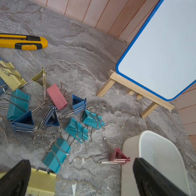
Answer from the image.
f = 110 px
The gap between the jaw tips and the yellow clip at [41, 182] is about 13 cm.
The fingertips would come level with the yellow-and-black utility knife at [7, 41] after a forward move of 21 cm.
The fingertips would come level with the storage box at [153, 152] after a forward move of 17 cm.
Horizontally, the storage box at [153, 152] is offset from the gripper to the right.
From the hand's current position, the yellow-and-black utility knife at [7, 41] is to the left.
